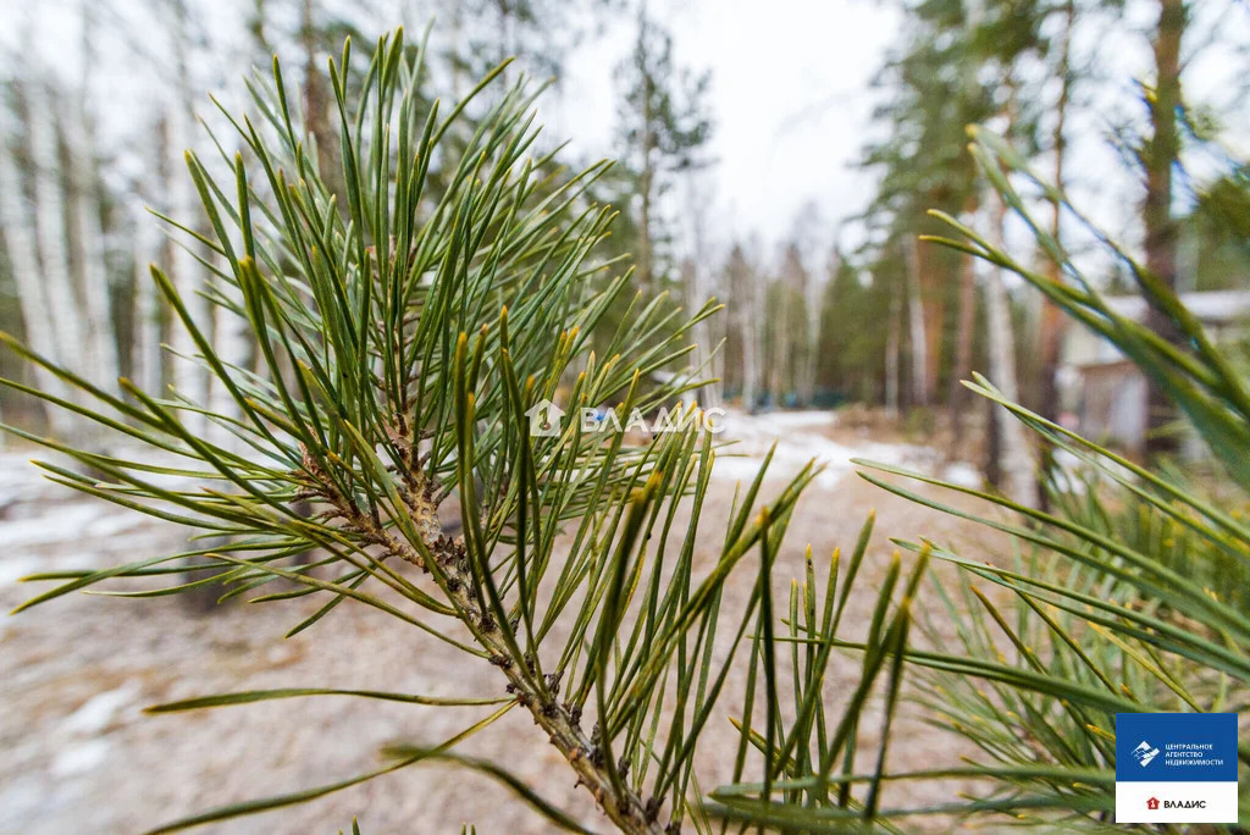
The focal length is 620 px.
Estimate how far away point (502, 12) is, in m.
4.613
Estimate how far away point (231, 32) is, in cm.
330.3
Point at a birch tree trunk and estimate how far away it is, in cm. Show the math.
Location: (1007, 383)
Edge pixels: (995, 204), (1023, 504)
Apparent size = sqrt((1023 - 995)^2 + (504 - 204)^2) = 301 px
True size ≈ 220.0 cm
Distance from the camera = focal length * true size / apparent size = 620 * 220.0 / 301 = 453.2 cm
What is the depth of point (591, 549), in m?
0.765
